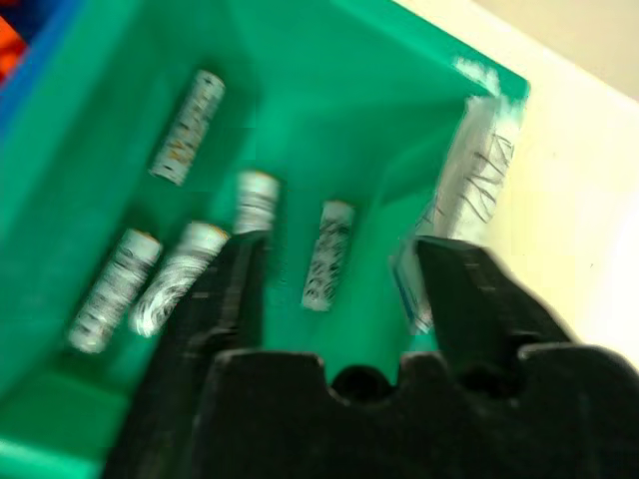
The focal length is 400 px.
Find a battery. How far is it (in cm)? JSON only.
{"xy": [125, 273], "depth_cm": 17.3}
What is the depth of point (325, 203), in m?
0.201
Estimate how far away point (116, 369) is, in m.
0.173
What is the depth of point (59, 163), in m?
0.110
